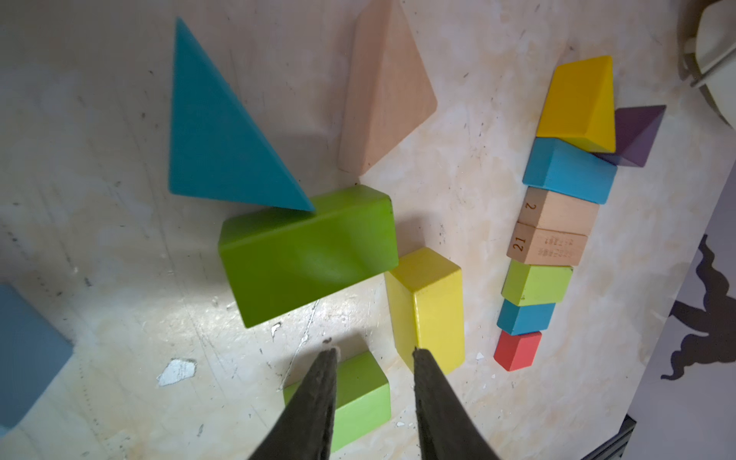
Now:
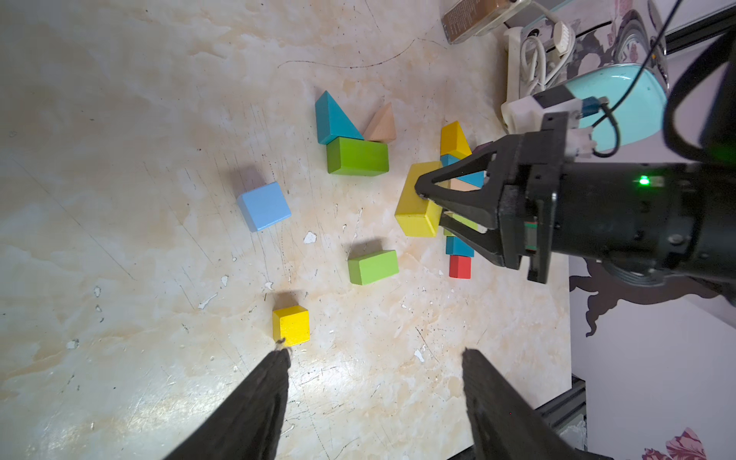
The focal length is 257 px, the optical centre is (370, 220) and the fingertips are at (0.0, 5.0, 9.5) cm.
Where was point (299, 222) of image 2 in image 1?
[141, 347]
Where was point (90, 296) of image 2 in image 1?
out of view
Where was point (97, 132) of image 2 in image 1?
out of view
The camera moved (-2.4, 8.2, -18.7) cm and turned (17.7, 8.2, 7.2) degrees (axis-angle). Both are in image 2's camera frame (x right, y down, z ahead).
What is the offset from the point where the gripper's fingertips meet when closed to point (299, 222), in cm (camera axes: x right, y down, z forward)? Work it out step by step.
Match in image 1: (141, 347)
Lens distortion: small
Without the rotation = (141, 347) rotated by (-17.7, -8.2, -7.2) degrees = (8, 560)
Parallax in y = 560 − 222 = 338 px
Pixels from centre = 560 − 220 = 340 px
Depth = (focal length × move down − pixels from centre × move ahead) ÷ parallax = (257 × 8.2 − 340 × (-18.7)) ÷ 338 = (2107.4 − (-6358)) ÷ 338 = 8465.4 ÷ 338 = 25.0 cm
Right of the camera = (x − centre x) × depth ÷ focal length = (299 − 370) × 25.0 ÷ 257 = -6.9 cm
Down from the camera = (y − centre y) × depth ÷ focal length = (222 − 220) × 25.0 ÷ 257 = 0.2 cm
From the fingertips = (right, down, depth) − fingertips = (-6.9, 0.2, 25.0) − (0.0, 5.0, 9.5) = (-6.9, -4.8, 15.5) cm
Between the fingers? no
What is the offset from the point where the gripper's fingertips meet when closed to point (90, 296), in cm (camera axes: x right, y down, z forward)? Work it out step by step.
Match in image 1: out of view, so can't triangulate
Depth by eye ≈ 16.9 cm
Right of the camera ≈ -18.5 cm
Down from the camera ≈ 4.7 cm
From the fingertips = (right, down, depth) − fingertips = (-18.5, 4.7, 16.9) − (0.0, 5.0, 9.5) = (-18.5, -0.3, 7.4) cm
Between the fingers? no
